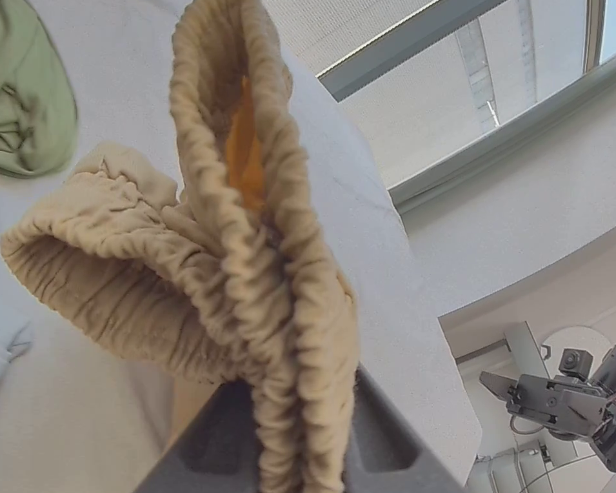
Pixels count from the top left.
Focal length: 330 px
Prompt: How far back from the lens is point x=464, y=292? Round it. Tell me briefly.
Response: Depth: 1.99 m.

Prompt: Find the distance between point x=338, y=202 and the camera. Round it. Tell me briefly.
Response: Close to 0.74 m.

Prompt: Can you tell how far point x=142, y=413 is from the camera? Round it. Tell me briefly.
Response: 0.20 m or so.

